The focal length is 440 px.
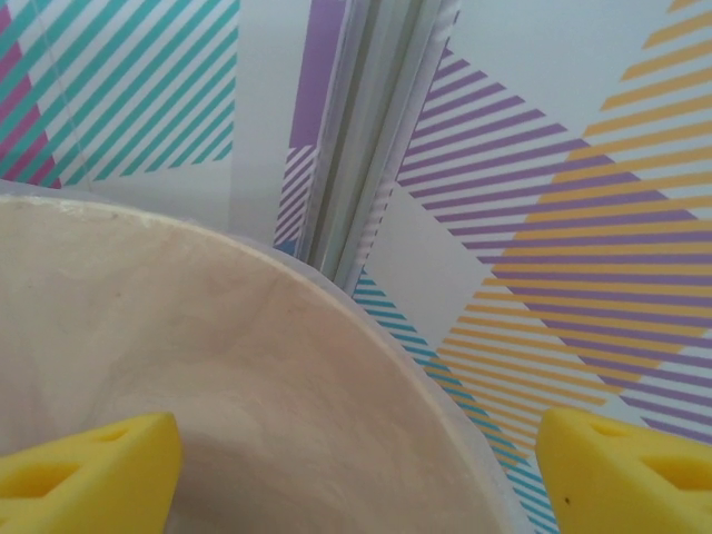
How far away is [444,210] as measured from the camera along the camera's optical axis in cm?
26.5

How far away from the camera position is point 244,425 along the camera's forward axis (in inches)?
8.55

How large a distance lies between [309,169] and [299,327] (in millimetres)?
172

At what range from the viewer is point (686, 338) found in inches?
7.03

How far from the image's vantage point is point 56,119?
0.187 metres

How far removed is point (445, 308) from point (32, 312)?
22.3 cm

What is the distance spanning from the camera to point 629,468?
0.213 ft

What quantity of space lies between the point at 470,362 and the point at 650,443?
219 mm

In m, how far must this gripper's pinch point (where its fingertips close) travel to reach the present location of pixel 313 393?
0.081

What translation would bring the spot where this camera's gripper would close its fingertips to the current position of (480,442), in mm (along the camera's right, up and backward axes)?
(34, -13, -28)

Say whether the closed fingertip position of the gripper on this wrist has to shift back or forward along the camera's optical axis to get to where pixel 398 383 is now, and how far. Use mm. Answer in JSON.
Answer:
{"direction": "forward", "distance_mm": 39}

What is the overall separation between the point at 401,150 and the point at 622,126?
0.424 feet

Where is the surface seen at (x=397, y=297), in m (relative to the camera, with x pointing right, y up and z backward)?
(0.035, -0.022, -0.327)

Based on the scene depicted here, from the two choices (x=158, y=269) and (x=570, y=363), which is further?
(x=570, y=363)

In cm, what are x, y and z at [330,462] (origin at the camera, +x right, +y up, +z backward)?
(-0.8, -8.1, -18.2)

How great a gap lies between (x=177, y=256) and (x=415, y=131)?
0.168 m

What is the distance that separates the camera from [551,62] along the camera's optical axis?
19.0cm

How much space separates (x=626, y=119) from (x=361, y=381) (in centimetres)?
14.7

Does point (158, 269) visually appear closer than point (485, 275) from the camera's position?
Yes

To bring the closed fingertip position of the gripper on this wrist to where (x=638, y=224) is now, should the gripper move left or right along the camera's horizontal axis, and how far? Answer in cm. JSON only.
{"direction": "right", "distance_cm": 11.9}

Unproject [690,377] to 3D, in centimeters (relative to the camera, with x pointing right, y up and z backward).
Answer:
(14.3, -4.6, -18.2)

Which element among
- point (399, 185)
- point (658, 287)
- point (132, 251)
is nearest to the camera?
point (132, 251)

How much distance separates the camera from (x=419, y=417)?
0.127 m

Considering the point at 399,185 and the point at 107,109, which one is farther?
the point at 399,185

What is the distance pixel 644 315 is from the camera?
18.9 centimetres

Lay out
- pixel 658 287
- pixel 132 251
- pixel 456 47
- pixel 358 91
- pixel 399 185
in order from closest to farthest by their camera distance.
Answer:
pixel 132 251 < pixel 658 287 < pixel 456 47 < pixel 358 91 < pixel 399 185

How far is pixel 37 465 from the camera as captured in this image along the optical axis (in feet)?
0.229
